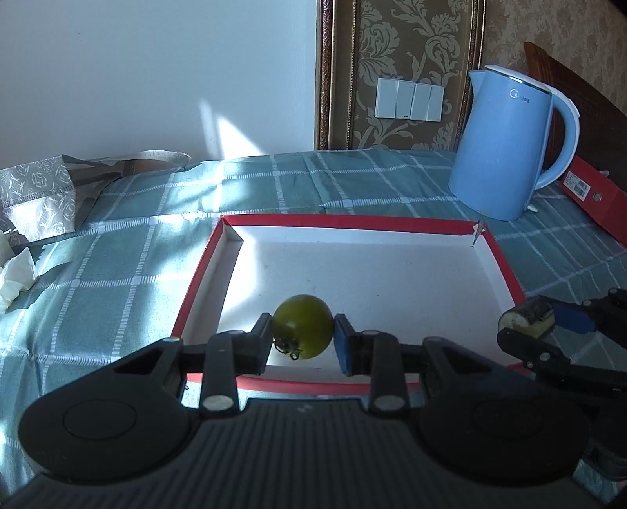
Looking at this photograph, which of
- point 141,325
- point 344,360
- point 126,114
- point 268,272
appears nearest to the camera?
point 344,360

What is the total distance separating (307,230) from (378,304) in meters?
0.117

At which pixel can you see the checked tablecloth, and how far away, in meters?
(117, 243), 0.331 meters

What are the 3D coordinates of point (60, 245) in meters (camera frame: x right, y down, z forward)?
(-0.363, -0.004, 0.324)

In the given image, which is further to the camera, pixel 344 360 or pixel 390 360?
pixel 344 360

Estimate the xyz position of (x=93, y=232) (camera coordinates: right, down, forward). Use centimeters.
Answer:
(-30.9, -2.3, 34.8)

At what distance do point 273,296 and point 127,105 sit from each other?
578 mm

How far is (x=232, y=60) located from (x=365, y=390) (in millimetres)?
622

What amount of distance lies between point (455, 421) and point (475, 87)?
47.8 centimetres

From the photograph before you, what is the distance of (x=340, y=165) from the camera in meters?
0.500

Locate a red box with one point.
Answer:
(591,199)

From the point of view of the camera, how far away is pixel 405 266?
30.6 cm

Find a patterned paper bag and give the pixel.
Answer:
[39,199]

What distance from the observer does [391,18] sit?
0.435m

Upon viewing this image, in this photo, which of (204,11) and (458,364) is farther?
(204,11)

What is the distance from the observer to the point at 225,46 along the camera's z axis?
484 mm

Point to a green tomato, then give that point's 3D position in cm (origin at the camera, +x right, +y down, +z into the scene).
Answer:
[303, 331], at (0.0, 4.0, 13.6)

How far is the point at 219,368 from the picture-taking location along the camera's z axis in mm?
76

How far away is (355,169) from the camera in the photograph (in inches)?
19.35

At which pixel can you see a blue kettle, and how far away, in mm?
(505, 144), 336 mm

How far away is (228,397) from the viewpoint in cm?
6.3

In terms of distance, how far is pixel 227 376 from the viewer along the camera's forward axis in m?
0.072

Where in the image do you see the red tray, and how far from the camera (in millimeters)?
(204, 266), 273 millimeters
